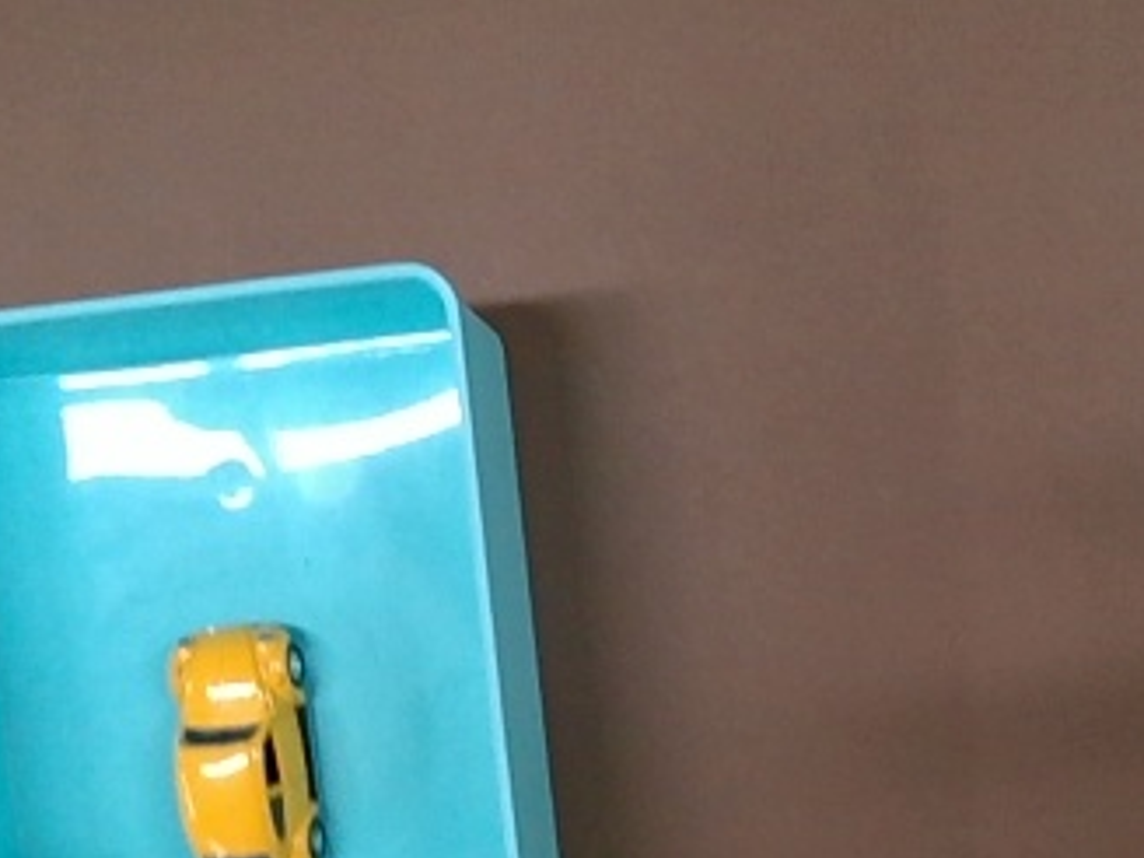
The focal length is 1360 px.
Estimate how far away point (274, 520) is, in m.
0.52
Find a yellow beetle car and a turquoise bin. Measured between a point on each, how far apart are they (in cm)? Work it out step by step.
Yellow beetle car: pixel (250, 807), depth ≈ 49.8 cm
Turquoise bin: pixel (1, 506), depth ≈ 52.8 cm
Difference in the image plane ≈ 15.7 cm
Depth difference = 52.8 − 49.8 = 3.0 cm
Total distance = √(difference in the image plane² + depth difference²) = √(15.7² + 3.0²) = 16.0 cm
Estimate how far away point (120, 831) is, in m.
0.55
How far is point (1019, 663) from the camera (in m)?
0.51
